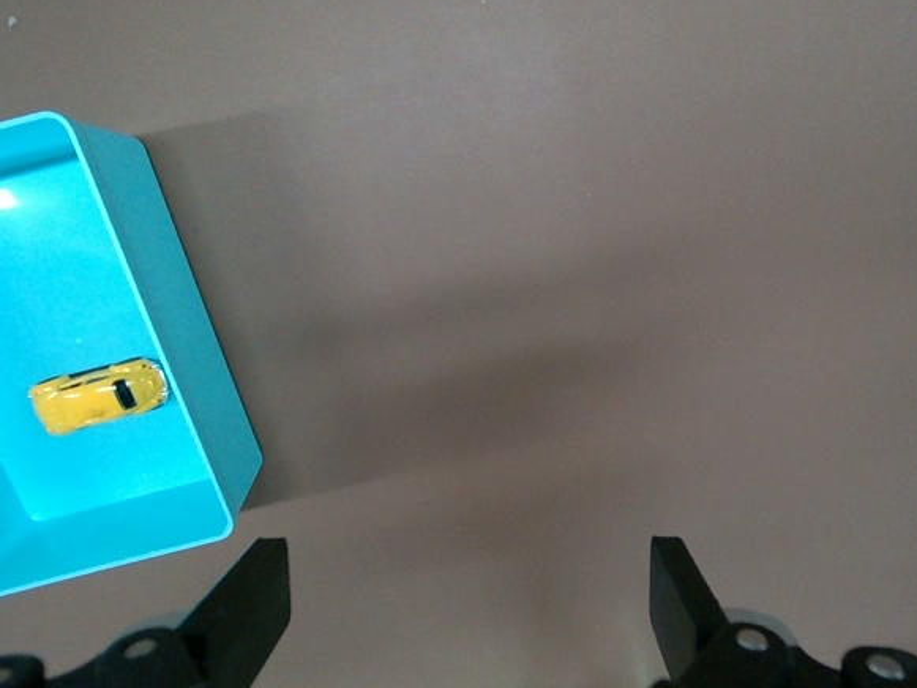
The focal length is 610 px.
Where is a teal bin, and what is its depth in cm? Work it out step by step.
Position in the image: (100, 292)
Endpoints: (130, 560), (131, 138)
Size in pixels = √((131 − 130)² + (560 − 138)²) = 422 px
Actual size ≈ 33.1 cm
Depth = focal length × actual size / size in pixels = 610 × 33.1 / 422 = 47.8 cm
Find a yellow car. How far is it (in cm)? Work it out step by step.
Position in the image: (100, 395)
Endpoints: (92, 370), (106, 420)
Size in pixels = √((106 − 92)² + (420 − 370)²) = 52 px
Actual size ≈ 4.4 cm
Depth = focal length × actual size / size in pixels = 610 × 4.4 / 52 = 51.6 cm
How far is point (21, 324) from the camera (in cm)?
51.8
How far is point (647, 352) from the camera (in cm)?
56.0
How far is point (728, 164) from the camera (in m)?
0.521
